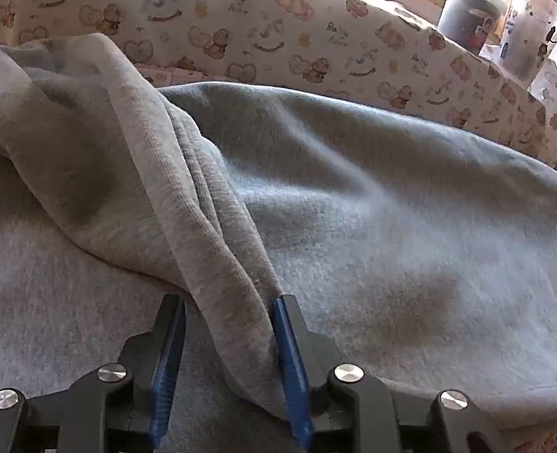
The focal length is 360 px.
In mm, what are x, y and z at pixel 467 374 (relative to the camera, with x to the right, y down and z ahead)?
(98, 75, 155)

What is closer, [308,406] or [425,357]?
[308,406]

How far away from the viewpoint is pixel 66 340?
10.4 centimetres

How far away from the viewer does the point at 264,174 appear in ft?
0.68

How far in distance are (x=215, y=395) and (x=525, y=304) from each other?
0.22m

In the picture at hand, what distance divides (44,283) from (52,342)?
0.03m

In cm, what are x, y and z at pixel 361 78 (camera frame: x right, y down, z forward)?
(11.0, -18.6, 42.7)

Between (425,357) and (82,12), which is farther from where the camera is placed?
(82,12)

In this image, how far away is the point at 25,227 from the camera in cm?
13.0

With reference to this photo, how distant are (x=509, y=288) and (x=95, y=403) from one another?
255 millimetres

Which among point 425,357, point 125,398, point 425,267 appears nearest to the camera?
point 125,398

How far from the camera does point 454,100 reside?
473mm

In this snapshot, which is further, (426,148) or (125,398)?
(426,148)

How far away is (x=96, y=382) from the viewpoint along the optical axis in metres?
0.07

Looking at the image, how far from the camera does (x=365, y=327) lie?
157 millimetres

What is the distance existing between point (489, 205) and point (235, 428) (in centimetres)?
25.2

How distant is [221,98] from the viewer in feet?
0.71

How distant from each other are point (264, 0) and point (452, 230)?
295 mm

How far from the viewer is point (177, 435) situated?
9.6 cm

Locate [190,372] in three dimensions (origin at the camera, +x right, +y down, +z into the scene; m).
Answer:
(-0.029, 0.050, 0.113)

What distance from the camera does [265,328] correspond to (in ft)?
0.36

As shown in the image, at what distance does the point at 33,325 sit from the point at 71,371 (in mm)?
24

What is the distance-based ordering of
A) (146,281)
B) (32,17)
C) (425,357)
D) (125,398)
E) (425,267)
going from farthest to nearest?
(32,17), (425,267), (425,357), (146,281), (125,398)
